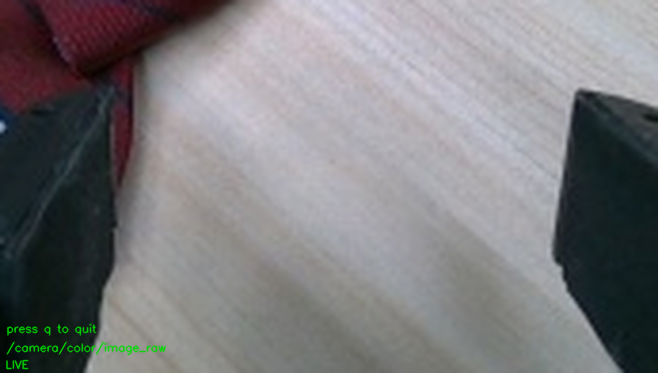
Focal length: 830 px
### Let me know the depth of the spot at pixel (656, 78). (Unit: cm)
~13.9 cm

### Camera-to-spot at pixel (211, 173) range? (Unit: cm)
~13.2 cm

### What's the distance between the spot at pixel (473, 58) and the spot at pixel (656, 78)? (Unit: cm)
~2.9 cm

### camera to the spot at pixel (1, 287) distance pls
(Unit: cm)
~6.4 cm

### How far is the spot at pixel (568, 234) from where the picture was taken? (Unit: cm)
~9.9 cm

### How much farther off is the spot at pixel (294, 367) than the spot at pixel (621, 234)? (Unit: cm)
~3.8 cm

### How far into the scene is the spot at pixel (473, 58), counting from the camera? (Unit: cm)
~13.9 cm

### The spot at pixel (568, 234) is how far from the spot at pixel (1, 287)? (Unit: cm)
~6.3 cm

